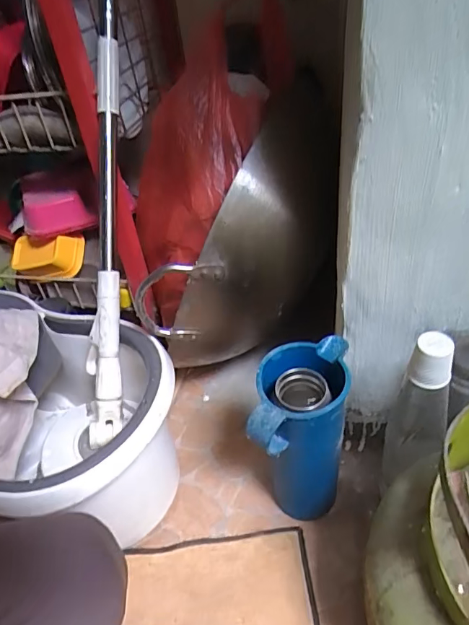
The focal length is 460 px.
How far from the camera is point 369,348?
52.7 cm

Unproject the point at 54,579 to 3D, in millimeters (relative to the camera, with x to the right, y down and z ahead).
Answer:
(-123, 182, 313)

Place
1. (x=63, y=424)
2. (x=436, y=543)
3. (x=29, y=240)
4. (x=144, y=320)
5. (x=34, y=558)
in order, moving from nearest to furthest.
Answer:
(x=34, y=558) < (x=436, y=543) < (x=144, y=320) < (x=63, y=424) < (x=29, y=240)

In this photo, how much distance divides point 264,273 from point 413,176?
216 mm

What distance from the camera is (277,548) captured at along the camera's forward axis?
1.803 ft

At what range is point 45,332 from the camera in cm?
63.0

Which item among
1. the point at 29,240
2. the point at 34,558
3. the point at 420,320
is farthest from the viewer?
the point at 29,240

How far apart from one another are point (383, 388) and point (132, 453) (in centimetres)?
30.9

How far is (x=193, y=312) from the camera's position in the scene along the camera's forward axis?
0.535 metres

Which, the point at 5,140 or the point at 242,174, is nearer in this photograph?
the point at 242,174

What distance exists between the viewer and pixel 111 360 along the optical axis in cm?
56.1

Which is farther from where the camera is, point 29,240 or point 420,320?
point 29,240

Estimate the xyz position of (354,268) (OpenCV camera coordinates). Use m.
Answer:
(0.121, -0.045, 0.460)

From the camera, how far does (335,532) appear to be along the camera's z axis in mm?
554

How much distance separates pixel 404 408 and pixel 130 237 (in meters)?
0.456

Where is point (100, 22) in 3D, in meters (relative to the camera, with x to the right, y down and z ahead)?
(-0.167, -0.361, 0.570)

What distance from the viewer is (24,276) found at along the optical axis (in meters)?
0.764

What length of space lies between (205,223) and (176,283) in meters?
0.098

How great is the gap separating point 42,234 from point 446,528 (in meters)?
0.661

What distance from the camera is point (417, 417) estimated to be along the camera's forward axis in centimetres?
46.0

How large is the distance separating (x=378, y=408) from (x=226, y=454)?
224mm

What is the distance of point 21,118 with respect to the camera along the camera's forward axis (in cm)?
61.3

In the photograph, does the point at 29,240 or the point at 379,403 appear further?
the point at 29,240
